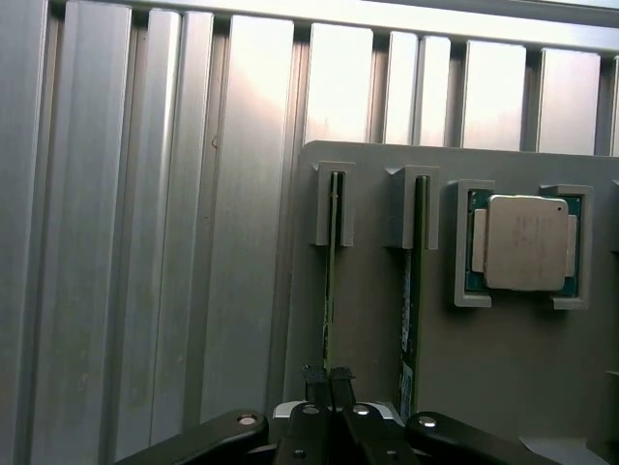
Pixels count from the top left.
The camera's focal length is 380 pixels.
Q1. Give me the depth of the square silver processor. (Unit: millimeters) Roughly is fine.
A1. 172 mm.

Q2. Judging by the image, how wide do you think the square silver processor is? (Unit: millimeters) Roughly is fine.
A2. 38 mm.

